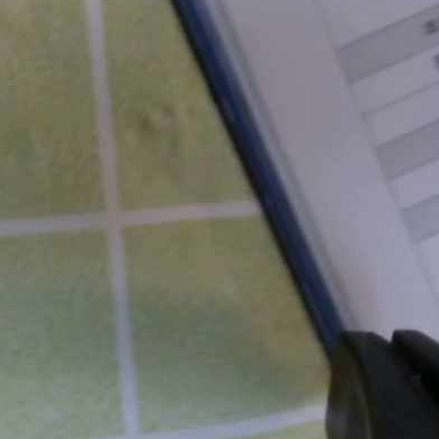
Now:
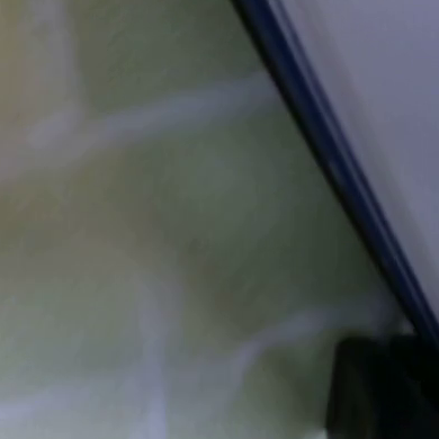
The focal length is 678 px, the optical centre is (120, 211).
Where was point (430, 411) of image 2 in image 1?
on the gripper
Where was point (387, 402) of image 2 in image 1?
on the gripper
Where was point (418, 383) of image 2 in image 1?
on the gripper
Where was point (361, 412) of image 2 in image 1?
on the gripper
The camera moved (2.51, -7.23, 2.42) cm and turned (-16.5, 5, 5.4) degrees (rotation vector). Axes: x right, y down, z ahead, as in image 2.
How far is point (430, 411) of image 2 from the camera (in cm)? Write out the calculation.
In image 1: it moves with the camera, so can't triangulate
Estimated depth ≈ 8.5 cm
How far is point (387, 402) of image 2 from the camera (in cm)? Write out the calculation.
In image 1: it moves with the camera, so can't triangulate
Estimated depth ≈ 8.7 cm
